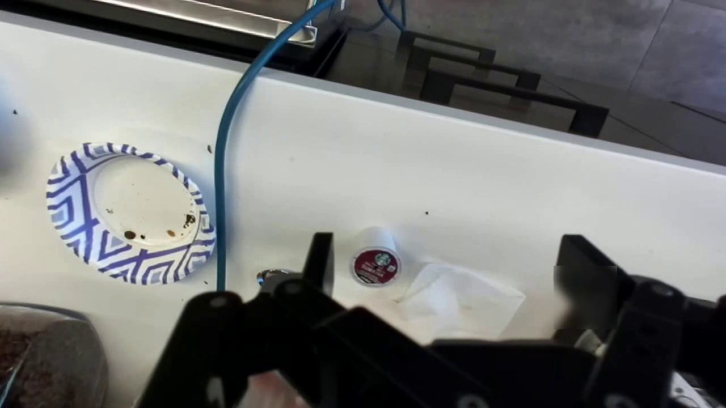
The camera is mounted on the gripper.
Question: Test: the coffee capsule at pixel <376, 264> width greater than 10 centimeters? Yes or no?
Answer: No.

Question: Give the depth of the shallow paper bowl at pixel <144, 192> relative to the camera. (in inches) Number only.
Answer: 16.1

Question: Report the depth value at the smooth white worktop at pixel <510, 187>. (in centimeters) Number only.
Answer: 39.5

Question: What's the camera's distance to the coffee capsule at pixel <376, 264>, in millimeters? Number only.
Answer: 386

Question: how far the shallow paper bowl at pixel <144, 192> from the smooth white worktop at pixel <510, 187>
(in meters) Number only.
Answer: 0.355

